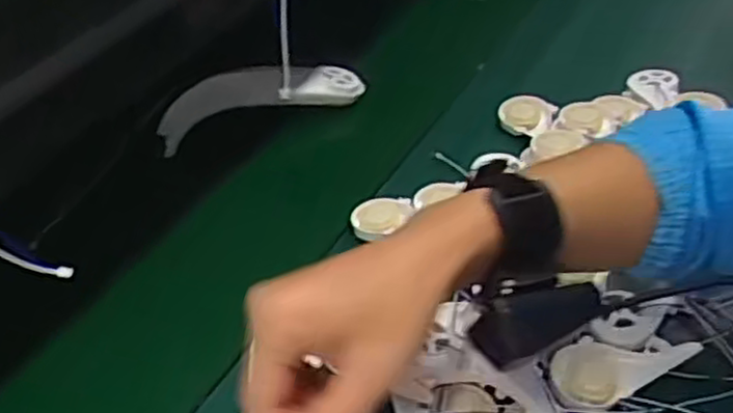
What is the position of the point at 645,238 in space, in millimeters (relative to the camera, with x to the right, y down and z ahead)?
(147, 17, 407)

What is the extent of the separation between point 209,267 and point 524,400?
365mm

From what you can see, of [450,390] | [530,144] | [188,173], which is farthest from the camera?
[188,173]

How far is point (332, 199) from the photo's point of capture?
0.77m

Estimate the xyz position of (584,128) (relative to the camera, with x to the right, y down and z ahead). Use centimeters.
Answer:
(18.1, -6.5, 64.3)

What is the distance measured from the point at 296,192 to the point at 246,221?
56 mm

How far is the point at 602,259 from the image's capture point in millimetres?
409

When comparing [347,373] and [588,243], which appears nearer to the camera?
[347,373]

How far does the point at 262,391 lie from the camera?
336 millimetres

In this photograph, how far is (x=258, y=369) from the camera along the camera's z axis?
1.101ft

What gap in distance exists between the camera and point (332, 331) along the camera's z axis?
0.33m

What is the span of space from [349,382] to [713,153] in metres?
0.23

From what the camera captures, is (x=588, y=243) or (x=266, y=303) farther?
(x=588, y=243)

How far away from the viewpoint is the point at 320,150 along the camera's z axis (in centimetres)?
75.4

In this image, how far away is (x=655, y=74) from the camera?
0.71 metres

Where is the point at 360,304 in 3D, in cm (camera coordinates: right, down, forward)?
(-0.3, 4.3, 34.2)

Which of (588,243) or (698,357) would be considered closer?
(588,243)

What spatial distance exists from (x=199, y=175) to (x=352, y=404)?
0.44m

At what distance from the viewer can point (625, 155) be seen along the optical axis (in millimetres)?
403

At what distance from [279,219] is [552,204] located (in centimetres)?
41.1

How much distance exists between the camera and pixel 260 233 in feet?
2.45

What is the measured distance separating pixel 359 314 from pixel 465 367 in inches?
5.90

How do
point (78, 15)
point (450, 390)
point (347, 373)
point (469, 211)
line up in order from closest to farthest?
1. point (347, 373)
2. point (469, 211)
3. point (450, 390)
4. point (78, 15)
